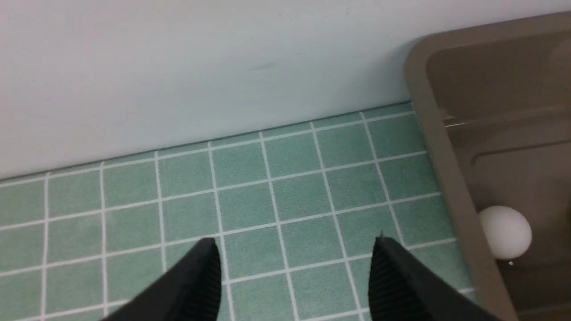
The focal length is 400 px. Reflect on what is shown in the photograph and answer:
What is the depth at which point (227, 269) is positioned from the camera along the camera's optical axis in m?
0.324

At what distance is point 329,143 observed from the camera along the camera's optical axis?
0.368 m

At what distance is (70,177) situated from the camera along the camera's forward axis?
36.3 cm

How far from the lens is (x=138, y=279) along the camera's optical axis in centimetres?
32.4

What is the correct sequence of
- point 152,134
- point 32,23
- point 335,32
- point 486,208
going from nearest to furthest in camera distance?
1. point 32,23
2. point 335,32
3. point 486,208
4. point 152,134

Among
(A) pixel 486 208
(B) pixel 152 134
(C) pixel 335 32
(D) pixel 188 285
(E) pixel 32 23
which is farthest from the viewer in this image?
(B) pixel 152 134

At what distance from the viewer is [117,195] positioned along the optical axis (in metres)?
0.354

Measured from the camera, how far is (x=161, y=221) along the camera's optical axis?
13.51 inches

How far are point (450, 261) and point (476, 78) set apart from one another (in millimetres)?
147

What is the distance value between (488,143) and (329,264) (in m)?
0.180

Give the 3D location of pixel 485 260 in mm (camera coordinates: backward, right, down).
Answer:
(-234, 114, 55)

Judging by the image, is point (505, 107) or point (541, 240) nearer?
point (541, 240)

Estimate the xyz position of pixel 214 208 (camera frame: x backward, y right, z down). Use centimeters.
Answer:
(-34.6, -6.3, 3.7)

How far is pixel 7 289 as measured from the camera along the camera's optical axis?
1.064ft

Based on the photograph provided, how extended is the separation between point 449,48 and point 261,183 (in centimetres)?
18.3

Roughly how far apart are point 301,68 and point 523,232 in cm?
20.9

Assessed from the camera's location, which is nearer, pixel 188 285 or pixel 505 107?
pixel 188 285

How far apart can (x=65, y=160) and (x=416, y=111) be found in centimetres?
29.9

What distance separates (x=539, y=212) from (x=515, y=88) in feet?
0.344

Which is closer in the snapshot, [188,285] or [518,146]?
[188,285]

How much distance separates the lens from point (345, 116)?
37.9 centimetres

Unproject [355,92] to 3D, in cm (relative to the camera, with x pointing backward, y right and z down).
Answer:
(-35.1, 6.0, -6.4)

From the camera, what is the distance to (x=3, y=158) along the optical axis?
0.340 meters
